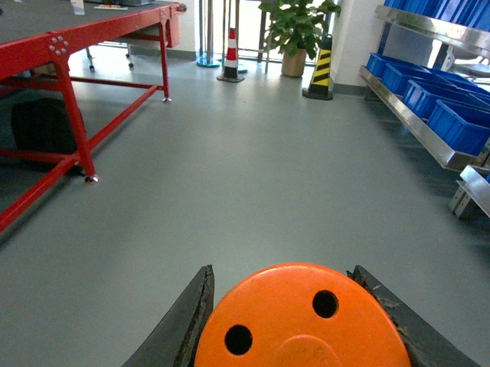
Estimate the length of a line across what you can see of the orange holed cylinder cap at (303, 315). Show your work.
Real size ≈ 4.0 cm
Opposite edges: (211, 315), (387, 315)
Size in pixels = 387 − 211 = 176 px
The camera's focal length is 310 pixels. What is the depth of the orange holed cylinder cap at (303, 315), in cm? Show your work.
Distance from the camera = focal length × real size / size in pixels = 310 × 4.0 / 176 = 7.0 cm
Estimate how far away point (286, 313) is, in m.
0.067
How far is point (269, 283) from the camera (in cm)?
7.1
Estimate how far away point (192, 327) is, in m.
0.066
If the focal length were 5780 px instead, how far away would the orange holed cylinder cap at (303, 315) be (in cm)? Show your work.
Distance from the camera = focal length × real size / size in pixels = 5780 × 4.0 / 176 = 131.4 cm
